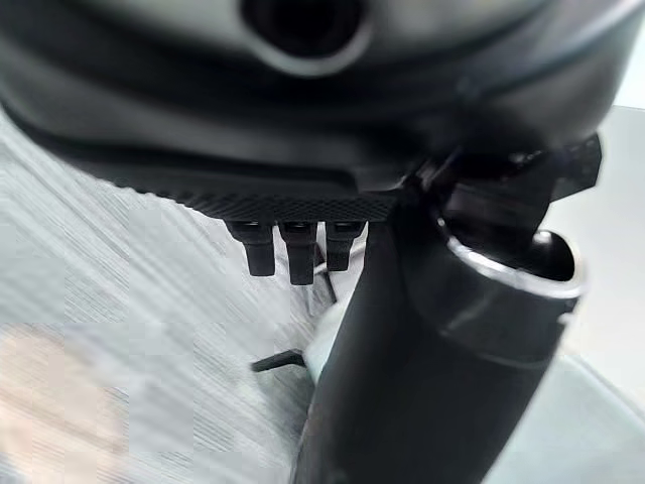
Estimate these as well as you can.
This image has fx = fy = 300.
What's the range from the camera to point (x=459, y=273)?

around 5.9 centimeters

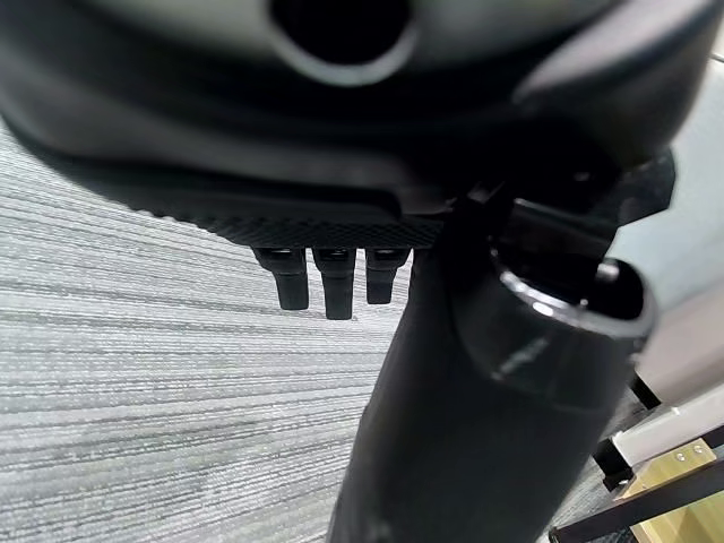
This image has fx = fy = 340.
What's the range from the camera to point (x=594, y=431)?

around 6.2 centimeters

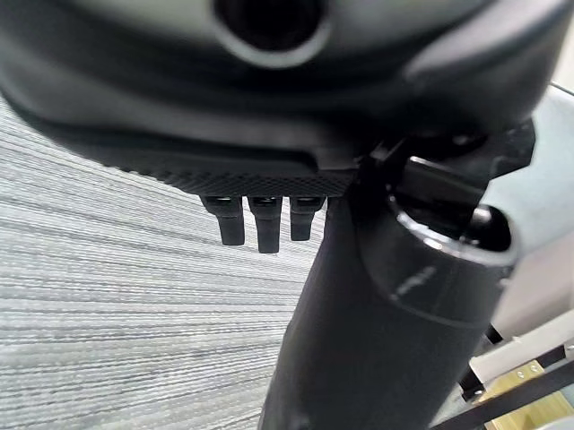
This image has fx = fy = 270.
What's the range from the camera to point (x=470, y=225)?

around 6.5 centimeters

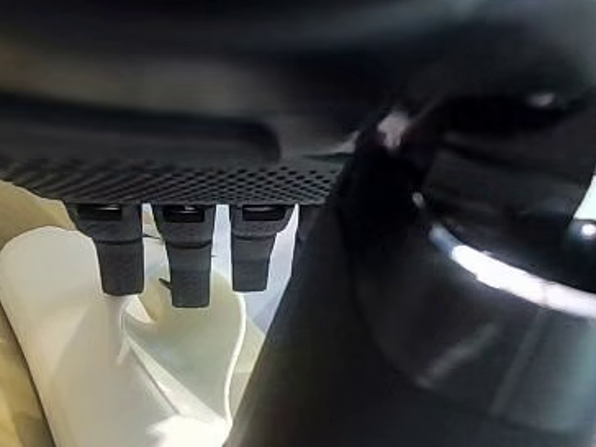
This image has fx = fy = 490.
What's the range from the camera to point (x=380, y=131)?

around 6.2 centimeters

